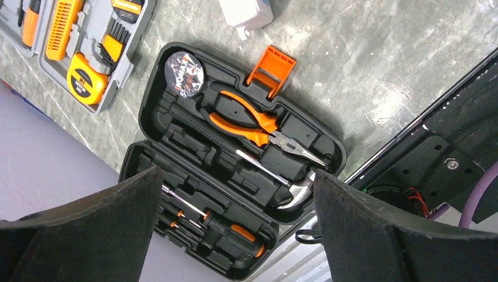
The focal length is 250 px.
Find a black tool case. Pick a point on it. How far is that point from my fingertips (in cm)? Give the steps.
Where the fingertips would meet: pixel (237, 172), depth ≈ 14.9 cm
Black tool case: pixel (209, 176), depth ≈ 34.1 cm
Ahead = object depth - fingertip depth = 34.1 - 14.9 = 19.2 cm
Right of the fingertips ≈ -4.5 cm
Down from the fingertips ≈ 2.8 cm
Distance = sqrt(ahead^2 + right^2 + down^2) = sqrt(19.2^2 + (-4.5)^2 + 2.8^2) = 19.9 cm
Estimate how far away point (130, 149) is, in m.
0.366
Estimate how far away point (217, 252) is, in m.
0.406
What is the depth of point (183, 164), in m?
0.348
